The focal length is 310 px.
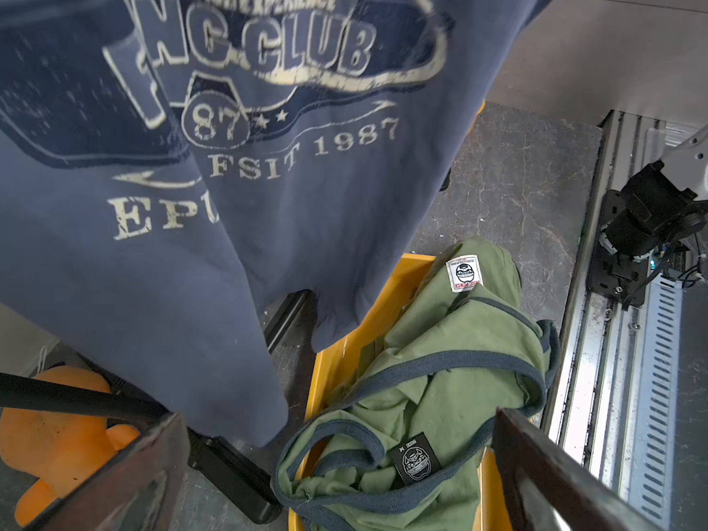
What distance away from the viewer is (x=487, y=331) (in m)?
0.336

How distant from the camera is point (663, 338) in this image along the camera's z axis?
1.528 ft

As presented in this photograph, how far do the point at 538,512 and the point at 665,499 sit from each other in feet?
1.556

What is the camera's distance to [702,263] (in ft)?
1.680

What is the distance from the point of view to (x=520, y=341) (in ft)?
1.094

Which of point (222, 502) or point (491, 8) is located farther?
point (222, 502)

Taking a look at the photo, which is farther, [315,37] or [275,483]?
[275,483]

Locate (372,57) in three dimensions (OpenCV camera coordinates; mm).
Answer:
(10, -109, 173)

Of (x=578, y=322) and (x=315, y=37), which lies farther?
(x=578, y=322)

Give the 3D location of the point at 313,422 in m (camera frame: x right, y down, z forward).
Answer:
(-0.044, 0.158, 0.342)

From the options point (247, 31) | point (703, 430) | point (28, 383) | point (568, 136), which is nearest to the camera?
point (247, 31)

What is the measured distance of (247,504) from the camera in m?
0.363

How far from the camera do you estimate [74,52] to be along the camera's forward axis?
91 millimetres

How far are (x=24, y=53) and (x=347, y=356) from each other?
1.407ft

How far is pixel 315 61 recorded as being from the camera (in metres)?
0.168

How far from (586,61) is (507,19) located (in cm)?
68.3

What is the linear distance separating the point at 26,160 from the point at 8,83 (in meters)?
0.024

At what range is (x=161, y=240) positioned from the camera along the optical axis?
15.4cm

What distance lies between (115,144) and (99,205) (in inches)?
1.02

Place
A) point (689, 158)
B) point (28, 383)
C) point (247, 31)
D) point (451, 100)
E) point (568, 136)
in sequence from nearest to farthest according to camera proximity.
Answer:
point (247, 31), point (451, 100), point (28, 383), point (689, 158), point (568, 136)

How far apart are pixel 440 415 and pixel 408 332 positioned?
94mm

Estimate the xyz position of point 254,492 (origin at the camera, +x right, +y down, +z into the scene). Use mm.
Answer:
(-116, 245, 366)

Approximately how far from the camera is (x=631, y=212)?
45.7 cm
